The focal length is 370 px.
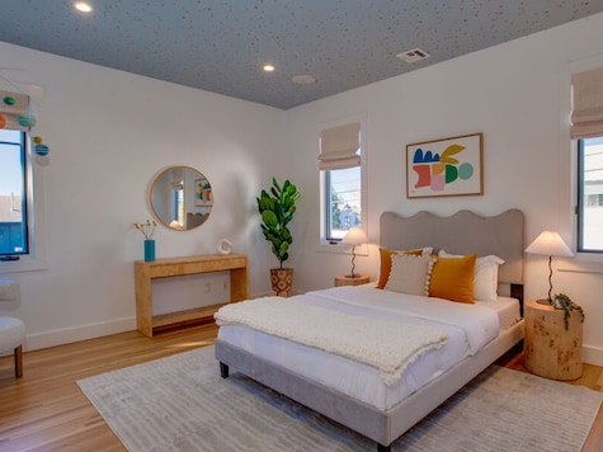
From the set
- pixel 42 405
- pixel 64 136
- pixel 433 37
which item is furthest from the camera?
pixel 64 136

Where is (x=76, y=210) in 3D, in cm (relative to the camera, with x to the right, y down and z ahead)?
(-235, -16, 418)

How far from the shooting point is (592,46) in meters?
2.92

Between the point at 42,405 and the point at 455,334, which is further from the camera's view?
the point at 42,405

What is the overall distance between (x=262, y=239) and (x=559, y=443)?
4.42m

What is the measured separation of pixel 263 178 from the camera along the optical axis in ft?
18.8

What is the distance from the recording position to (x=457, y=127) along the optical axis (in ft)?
12.5

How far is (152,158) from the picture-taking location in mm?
4686

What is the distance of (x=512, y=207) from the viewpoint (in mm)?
3411

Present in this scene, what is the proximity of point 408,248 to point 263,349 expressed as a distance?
2219 mm

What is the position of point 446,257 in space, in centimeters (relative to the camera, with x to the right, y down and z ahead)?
(139, 30, 341)

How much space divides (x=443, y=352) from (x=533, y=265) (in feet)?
5.67

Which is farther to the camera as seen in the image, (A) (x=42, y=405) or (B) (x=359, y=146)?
(B) (x=359, y=146)

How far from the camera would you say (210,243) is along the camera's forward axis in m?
5.17

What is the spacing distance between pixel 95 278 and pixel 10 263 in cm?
74

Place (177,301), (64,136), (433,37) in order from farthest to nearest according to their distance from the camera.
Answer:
1. (177,301)
2. (64,136)
3. (433,37)

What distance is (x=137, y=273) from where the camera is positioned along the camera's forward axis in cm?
446

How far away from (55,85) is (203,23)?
185 centimetres

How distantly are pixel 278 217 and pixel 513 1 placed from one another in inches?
144

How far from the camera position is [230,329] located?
2952mm

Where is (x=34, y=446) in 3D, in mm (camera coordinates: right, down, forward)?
(-1529, 1277, 2293)

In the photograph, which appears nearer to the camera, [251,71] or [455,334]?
[455,334]

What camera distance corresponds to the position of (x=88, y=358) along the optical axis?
364 cm
